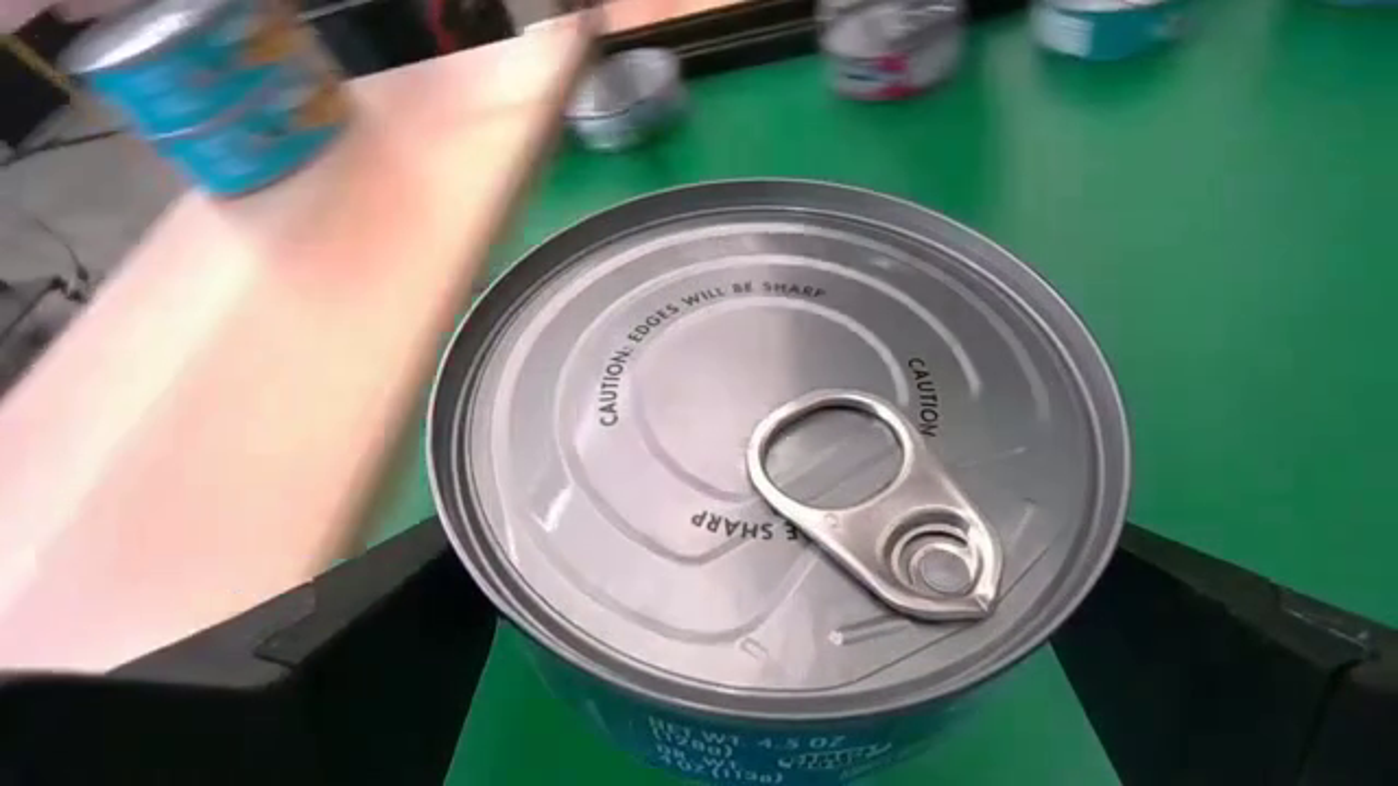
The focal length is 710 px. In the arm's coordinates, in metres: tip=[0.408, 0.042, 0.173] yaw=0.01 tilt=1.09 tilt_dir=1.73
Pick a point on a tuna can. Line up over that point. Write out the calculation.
Tuna can: pixel (776, 472)
Where the gripper would land: (770, 522)
Offset right in the image ~ 0.006 m
Offset up in the image ~ -0.012 m (as if seen from straight overhead; perspective puts the point's pixel above the landing spot)
Image right, in the arm's axes = (cos(yaw), sin(yaw)) = (cos(0.01), sin(0.01)) = (1.000, 0.010)
Image up, in the arm's axes = (-sin(yaw), cos(yaw)) = (-0.010, 1.000)
Move = offset right * image right + offset up * image up = 0.006 * (1.000, 0.010) + (-0.012) * (-0.010, 1.000) = (0.006, -0.012) m
New position = tip + move = (0.408, 0.042) + (0.006, -0.012) = (0.414, 0.030) m
Length of the move = sqrt(0.006**2 + (-0.012)**2) = 0.013 m
Lined up to begin with (within 0.02 m)? 0.013 < 0.02, so yes
